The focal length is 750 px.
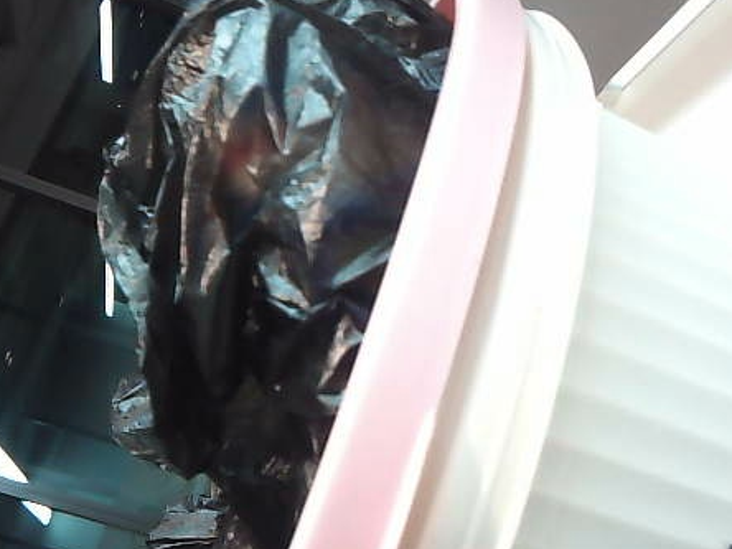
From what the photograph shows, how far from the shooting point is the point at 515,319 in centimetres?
12.0

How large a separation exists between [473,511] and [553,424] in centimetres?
2.2

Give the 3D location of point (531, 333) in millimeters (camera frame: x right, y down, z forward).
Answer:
(26, 9, 120)

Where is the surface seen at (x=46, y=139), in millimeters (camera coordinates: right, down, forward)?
(-1432, -605, 3371)

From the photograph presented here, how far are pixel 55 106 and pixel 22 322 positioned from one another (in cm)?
101.7

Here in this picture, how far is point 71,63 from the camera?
3457mm

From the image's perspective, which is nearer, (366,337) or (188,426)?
(366,337)

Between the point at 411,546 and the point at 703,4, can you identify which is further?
the point at 703,4

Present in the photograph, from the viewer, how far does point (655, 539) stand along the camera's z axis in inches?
5.28

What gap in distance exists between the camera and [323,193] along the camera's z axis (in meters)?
0.13

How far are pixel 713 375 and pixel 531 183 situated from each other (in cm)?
5.0

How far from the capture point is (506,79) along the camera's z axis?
0.14 meters

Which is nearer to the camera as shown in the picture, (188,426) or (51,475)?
(188,426)

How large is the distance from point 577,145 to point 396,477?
0.07 m

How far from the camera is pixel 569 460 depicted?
0.13m

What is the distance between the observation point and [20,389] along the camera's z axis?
297.9cm

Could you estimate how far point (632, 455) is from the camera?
132mm
